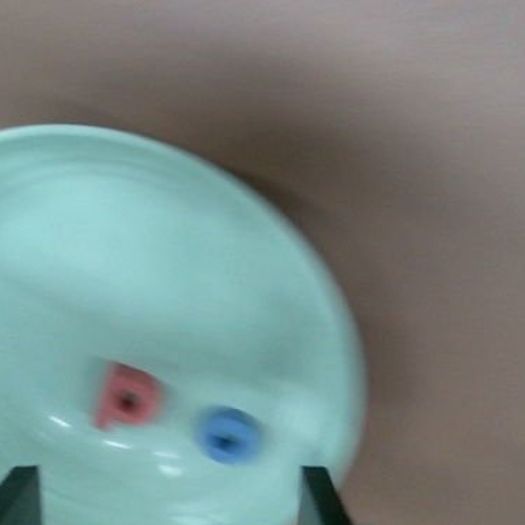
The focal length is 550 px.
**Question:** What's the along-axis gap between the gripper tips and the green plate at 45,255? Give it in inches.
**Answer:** 2.2 in.

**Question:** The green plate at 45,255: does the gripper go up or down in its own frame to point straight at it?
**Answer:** Up.

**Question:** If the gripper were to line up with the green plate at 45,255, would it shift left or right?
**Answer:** Left.

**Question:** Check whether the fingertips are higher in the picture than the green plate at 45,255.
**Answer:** No.

